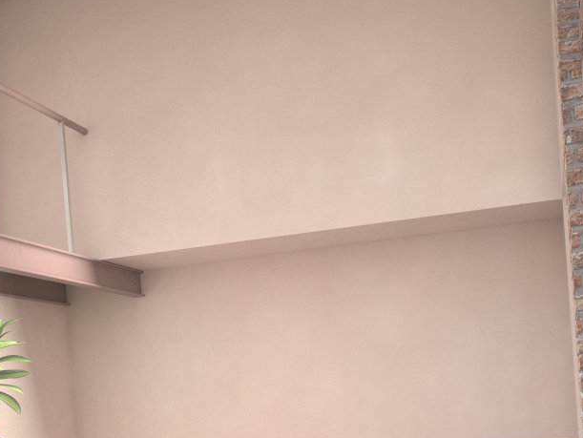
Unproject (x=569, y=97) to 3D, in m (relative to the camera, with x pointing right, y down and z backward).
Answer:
(1.04, -0.44, -3.41)

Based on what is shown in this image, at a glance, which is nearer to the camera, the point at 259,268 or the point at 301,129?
the point at 301,129

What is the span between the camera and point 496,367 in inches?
244

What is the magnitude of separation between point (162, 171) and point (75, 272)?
0.96 meters

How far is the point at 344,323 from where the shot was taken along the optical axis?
6.59 m

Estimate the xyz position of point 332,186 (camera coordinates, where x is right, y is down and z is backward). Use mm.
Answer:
(281, -207, -6088)

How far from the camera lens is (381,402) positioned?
252 inches

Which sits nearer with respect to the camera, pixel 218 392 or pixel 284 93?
pixel 284 93

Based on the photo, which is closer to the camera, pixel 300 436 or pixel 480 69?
pixel 480 69

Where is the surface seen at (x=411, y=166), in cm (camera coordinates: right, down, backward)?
(80, -33, -595)

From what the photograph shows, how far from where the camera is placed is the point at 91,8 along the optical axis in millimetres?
6885

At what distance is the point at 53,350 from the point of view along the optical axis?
7029 mm

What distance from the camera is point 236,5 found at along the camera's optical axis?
6.53 meters

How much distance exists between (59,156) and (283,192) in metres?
1.80

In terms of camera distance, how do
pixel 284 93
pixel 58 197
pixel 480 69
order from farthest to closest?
pixel 58 197 → pixel 284 93 → pixel 480 69

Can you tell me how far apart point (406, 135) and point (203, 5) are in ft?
5.80

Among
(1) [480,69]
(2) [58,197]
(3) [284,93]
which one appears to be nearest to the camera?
(1) [480,69]

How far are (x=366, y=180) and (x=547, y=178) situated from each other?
46.2 inches

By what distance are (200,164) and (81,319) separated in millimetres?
1843

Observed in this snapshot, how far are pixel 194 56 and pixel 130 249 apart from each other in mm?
1429

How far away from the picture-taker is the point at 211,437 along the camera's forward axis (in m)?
6.75

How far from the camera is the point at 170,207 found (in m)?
6.43

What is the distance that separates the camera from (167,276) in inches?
279
